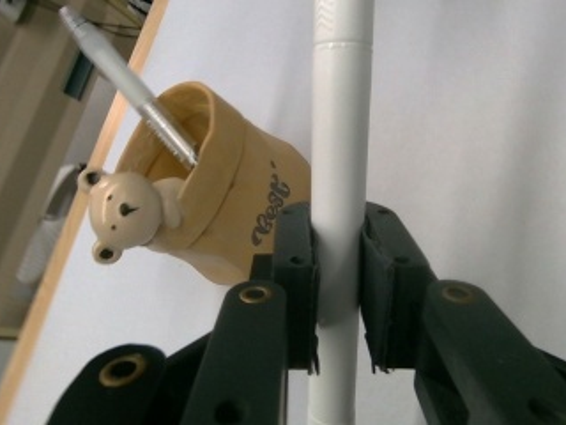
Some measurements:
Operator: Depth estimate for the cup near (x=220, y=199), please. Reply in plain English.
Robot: Around 16.1 cm.
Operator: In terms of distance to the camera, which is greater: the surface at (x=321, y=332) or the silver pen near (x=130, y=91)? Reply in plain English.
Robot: The silver pen near (x=130, y=91) is more distant.
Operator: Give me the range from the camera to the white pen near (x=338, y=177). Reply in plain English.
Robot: Depth: 8.7 cm.
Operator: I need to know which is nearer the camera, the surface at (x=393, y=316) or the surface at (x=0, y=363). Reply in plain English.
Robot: The surface at (x=393, y=316), I think.
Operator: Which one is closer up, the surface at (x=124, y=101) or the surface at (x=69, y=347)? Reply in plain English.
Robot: The surface at (x=69, y=347), I think.
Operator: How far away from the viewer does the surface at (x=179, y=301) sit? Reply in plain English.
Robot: About 25.3 cm.
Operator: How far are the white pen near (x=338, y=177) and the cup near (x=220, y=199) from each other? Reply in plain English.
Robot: Just about 8.4 cm.
